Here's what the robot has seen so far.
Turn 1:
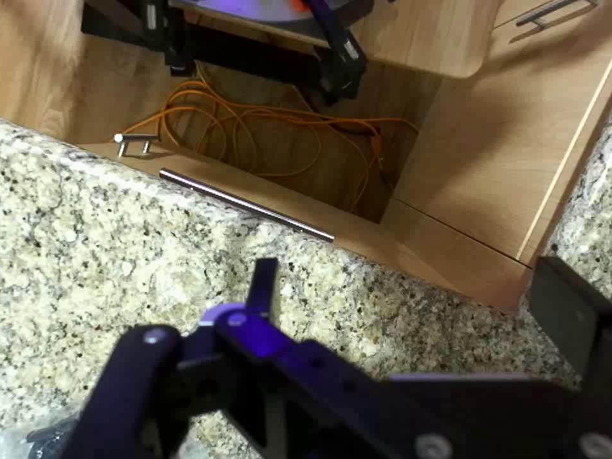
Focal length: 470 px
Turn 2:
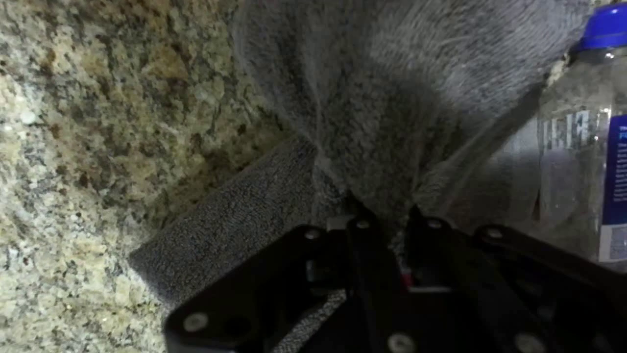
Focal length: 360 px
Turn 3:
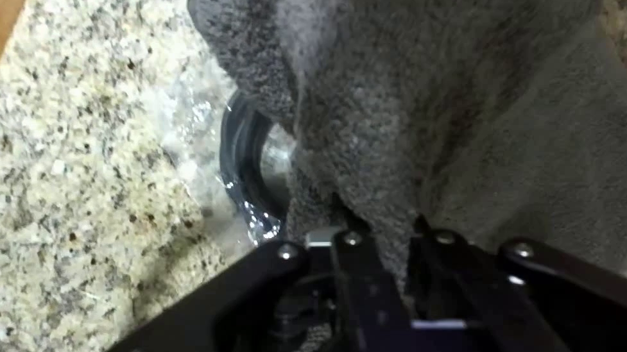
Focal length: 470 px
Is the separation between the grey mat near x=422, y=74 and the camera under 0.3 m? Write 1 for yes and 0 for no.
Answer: 1
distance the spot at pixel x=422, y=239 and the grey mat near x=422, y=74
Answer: It's about 0.047 m.
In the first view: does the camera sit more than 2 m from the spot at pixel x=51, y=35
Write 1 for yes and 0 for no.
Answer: 0
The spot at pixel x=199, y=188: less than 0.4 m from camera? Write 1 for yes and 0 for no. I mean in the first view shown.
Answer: 0
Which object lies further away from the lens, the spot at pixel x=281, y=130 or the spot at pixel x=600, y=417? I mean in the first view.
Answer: The spot at pixel x=281, y=130 is the more distant one.
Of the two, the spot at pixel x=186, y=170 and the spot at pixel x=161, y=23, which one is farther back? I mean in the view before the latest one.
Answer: The spot at pixel x=186, y=170 is more distant.
